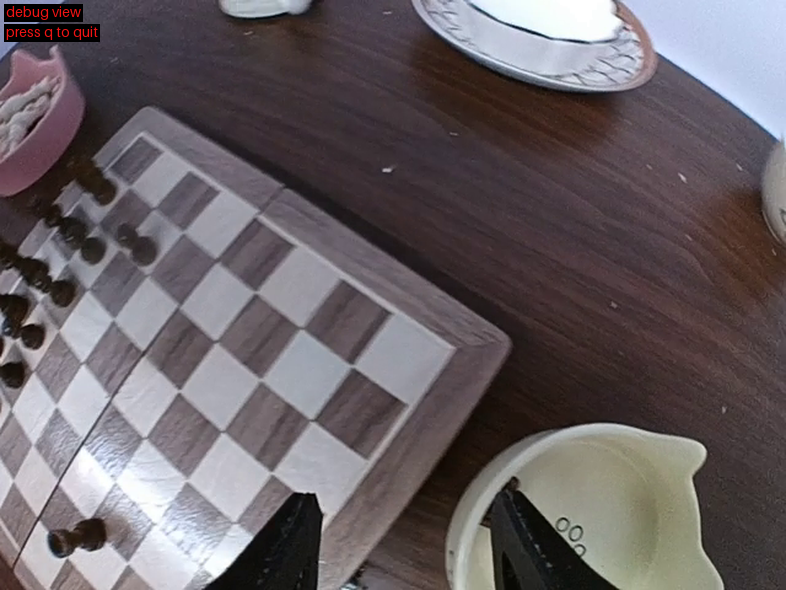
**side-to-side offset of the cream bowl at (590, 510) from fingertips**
right 9.4 cm

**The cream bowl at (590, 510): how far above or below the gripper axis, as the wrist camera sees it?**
down 8.4 cm

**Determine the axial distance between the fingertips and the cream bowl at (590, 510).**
about 5.4 cm

